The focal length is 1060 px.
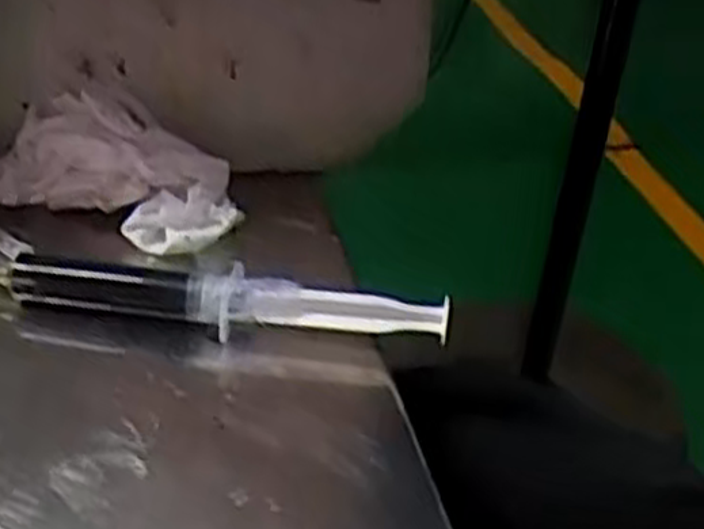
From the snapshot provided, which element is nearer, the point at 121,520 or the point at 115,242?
the point at 121,520

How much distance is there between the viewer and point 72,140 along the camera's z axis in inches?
15.59

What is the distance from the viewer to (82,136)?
396mm

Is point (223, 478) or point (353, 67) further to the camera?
point (353, 67)

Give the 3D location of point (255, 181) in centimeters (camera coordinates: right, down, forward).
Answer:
(-3.9, -3.4, 43.3)

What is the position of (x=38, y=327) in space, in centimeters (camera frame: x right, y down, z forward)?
(-11.0, 2.2, 36.9)

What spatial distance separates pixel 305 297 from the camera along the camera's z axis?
0.355m

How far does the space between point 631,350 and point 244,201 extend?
3.474ft

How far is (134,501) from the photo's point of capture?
296 mm

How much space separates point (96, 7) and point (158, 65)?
3.1 cm

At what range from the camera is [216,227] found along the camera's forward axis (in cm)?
39.4

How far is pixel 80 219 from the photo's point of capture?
16.29 inches

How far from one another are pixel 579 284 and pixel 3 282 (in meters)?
1.038

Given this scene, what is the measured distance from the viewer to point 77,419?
0.320 meters

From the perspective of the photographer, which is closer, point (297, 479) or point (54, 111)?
point (297, 479)

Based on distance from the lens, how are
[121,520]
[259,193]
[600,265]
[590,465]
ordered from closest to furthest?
[121,520] < [590,465] < [259,193] < [600,265]

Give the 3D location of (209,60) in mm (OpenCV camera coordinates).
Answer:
(-56, -79, 416)

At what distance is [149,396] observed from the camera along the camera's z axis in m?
0.329

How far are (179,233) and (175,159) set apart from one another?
3.2cm

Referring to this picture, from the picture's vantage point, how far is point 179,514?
0.958 feet

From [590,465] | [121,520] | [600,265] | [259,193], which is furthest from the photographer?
[600,265]

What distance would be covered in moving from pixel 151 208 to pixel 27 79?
68 millimetres

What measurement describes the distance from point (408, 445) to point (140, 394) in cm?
8.6
